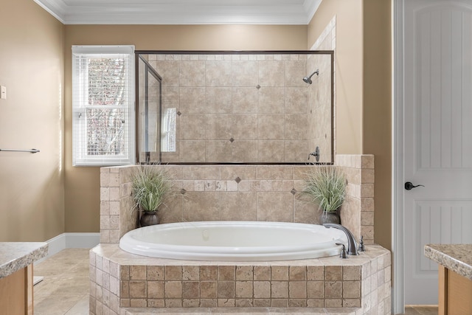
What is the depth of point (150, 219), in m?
2.99
